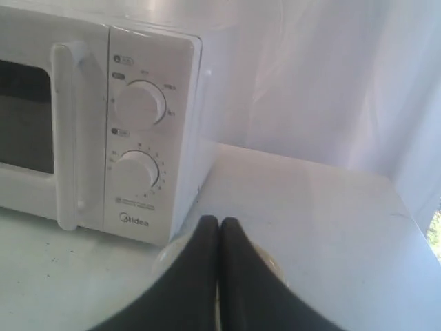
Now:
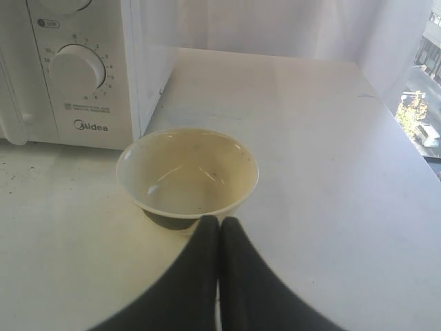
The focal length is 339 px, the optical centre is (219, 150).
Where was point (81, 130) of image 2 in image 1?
[124, 222]
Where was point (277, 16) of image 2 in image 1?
[313, 126]
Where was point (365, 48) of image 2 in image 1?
[398, 166]
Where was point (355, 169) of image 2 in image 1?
[388, 301]
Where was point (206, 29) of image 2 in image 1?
[246, 129]
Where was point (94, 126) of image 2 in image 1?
[136, 220]
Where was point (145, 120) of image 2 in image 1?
[182, 217]
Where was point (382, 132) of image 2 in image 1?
[416, 260]
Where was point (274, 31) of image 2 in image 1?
[310, 139]
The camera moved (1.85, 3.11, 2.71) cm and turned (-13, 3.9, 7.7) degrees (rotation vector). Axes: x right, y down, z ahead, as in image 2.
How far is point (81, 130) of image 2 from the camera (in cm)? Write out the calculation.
Same point in image 1: (124, 222)
Lens distortion: small
Corrected for the turn = (124, 222) rotated by (13, -3.9, -7.7) degrees = (107, 158)
Parallax in y = 158 - 130 = 28 px
Pixels from centre = 158 - 150 = 8 px
Depth = (focal length · move down - pixels from centre · move ahead) / parallax = (339 · 3.11 - 8 · 2.71) / 28 = (1054.29 - 21.68) / 28 = 1032.61 / 28 = 36.9 cm
